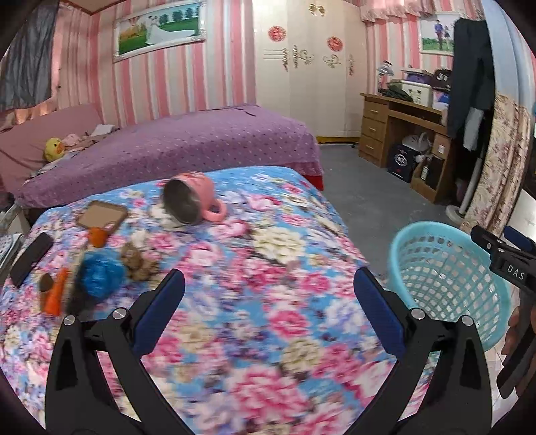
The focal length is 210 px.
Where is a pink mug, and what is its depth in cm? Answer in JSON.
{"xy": [179, 203], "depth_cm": 31.2}
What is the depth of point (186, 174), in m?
0.290
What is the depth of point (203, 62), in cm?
209.0
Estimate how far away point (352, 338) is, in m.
0.151
